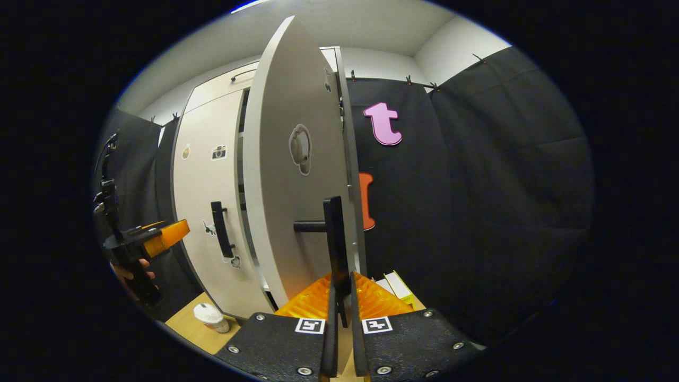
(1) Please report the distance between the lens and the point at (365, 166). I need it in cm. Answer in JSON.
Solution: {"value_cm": 77.4}
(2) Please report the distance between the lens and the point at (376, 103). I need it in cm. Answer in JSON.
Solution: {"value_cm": 78.5}
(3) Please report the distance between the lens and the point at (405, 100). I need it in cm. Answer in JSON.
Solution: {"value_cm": 82.0}
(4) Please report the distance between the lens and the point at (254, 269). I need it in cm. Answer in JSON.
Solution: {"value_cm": 29.7}
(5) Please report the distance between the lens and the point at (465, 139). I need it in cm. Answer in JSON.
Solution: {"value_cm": 68.5}
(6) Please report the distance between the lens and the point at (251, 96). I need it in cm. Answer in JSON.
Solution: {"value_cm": 9.9}
